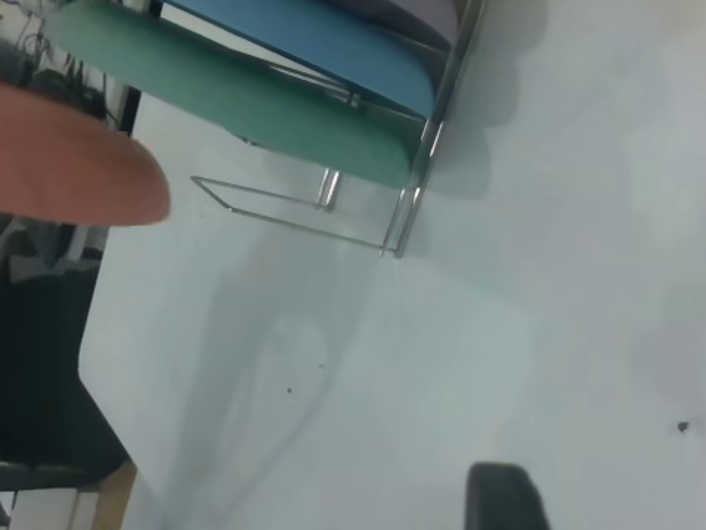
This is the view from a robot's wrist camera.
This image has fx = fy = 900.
the depth at the rack seen at (349, 225) in mm? Format: JSON
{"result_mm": 560}

How far back from the lens is point (322, 95) in mm? Format: JSON
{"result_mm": 454}

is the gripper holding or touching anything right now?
no, it doesn't look like it's holding or touching anything.

Give me the direct distance from the rack seen at (349, 225) to point (322, 95). I need it in mm. Format: JSON
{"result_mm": 123}

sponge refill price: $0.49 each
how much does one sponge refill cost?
$0.49 each

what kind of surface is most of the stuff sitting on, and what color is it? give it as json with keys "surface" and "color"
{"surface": "tabletop", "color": "white"}

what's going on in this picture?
a metal wire rack holding green, blue and purplish plates stands on a white table, with a blurry reddish-brown finger shape at the left and a dark one at the bottom.

